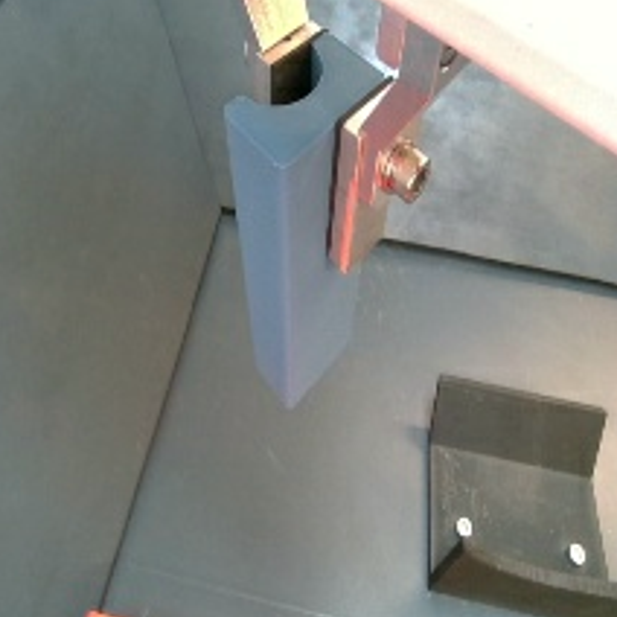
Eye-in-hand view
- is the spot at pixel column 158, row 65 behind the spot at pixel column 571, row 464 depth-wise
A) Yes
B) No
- A
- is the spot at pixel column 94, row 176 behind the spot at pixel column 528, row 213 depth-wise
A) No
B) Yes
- A
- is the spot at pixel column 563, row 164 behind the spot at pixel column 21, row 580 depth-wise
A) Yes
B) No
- A
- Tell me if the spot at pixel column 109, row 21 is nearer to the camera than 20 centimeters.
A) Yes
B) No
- B
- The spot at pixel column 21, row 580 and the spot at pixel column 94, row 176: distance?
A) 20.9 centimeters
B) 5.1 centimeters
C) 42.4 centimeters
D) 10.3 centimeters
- A
